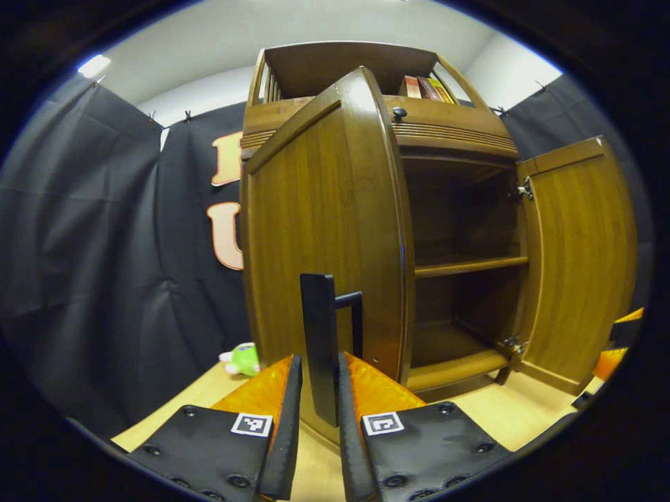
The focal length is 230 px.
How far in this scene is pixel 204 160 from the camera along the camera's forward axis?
83.2 cm

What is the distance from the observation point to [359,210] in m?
0.144

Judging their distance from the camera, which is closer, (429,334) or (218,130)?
(429,334)

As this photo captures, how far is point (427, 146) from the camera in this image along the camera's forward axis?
328 mm

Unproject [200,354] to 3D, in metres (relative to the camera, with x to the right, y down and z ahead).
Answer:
(-0.630, 0.566, 0.817)

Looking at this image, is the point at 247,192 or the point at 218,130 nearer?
the point at 247,192

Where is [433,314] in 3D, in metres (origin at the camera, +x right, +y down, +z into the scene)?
(0.355, 0.250, 0.711)

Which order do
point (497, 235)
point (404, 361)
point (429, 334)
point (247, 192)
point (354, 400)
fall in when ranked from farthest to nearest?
point (429, 334) > point (497, 235) > point (247, 192) > point (404, 361) > point (354, 400)

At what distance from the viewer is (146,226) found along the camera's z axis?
69.2 cm

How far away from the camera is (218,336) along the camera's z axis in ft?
2.951

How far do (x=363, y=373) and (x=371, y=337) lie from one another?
3.7cm

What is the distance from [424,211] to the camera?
0.661 meters

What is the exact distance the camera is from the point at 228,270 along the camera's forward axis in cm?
87.7

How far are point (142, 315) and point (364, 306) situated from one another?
3.017ft

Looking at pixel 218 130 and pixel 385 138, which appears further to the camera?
pixel 218 130

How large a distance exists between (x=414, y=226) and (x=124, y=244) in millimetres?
1060

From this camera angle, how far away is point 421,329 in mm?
688

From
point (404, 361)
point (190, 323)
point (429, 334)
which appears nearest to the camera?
point (404, 361)

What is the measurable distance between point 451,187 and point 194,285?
3.584ft

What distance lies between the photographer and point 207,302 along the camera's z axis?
0.895 metres

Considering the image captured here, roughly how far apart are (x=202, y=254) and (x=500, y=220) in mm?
1091

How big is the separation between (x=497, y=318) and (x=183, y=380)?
1.205 metres

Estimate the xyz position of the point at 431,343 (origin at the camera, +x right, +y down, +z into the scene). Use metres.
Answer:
(0.294, 0.308, 0.570)
